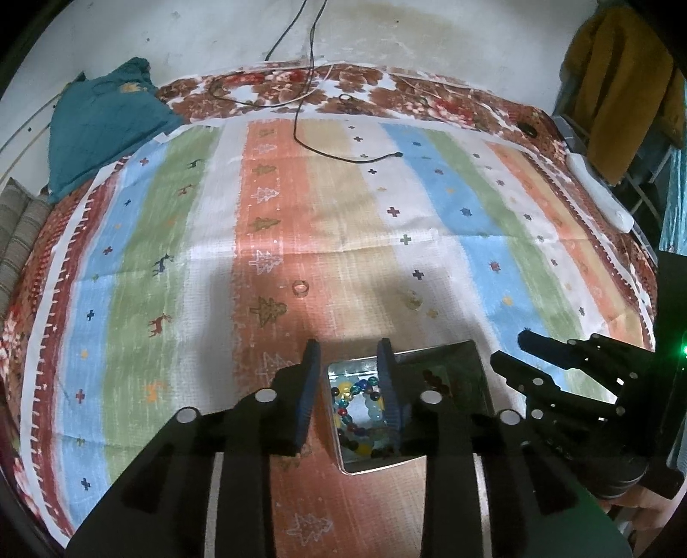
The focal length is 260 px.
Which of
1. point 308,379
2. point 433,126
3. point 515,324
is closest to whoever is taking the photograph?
point 308,379

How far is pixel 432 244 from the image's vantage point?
0.36m

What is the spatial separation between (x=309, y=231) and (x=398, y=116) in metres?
0.51

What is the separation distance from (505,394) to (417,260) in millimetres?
209

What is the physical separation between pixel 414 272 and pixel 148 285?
345 mm

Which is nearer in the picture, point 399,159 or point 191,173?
point 191,173

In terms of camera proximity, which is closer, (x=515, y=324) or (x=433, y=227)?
(x=515, y=324)

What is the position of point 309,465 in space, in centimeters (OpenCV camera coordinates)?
(-3.5, 16.4, 19.6)

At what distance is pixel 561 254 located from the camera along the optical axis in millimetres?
422

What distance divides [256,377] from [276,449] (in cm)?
18.8

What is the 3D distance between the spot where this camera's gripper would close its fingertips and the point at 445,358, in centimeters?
15.7

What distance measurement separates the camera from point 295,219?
0.35m

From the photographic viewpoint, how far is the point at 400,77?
0.69 m

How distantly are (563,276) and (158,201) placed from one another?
2.438 feet

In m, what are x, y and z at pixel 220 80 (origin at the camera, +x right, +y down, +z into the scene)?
(-0.405, -0.644, 0.580)

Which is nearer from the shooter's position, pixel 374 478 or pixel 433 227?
pixel 374 478

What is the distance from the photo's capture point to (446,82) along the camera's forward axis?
0.74 meters

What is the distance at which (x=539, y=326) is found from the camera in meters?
0.32

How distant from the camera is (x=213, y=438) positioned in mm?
63

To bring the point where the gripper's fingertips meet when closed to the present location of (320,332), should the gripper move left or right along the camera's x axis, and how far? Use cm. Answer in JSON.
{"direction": "left", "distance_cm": 2.9}

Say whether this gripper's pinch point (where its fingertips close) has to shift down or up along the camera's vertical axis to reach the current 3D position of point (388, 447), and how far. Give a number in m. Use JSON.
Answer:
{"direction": "down", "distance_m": 0.120}

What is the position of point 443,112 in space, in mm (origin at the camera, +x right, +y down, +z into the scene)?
(306, -547, 677)

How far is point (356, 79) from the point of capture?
0.65 meters

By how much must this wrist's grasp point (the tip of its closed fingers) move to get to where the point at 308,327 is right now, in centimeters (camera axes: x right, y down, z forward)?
(-4.1, 1.1, 14.4)

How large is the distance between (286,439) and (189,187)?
1.439 feet

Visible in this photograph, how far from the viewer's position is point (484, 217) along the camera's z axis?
16.52 inches

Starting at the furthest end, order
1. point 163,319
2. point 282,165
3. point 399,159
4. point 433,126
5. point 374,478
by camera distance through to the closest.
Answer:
1. point 433,126
2. point 399,159
3. point 282,165
4. point 163,319
5. point 374,478
